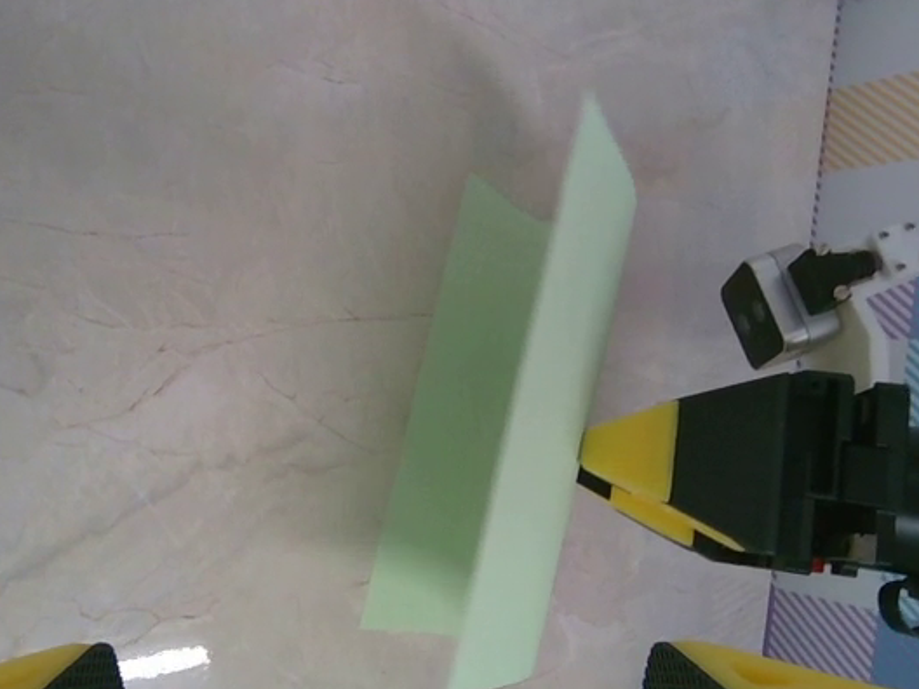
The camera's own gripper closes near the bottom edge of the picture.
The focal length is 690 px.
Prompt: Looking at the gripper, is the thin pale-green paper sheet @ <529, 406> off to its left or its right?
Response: Right

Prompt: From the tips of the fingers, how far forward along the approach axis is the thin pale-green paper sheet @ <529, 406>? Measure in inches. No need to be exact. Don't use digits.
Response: Five inches

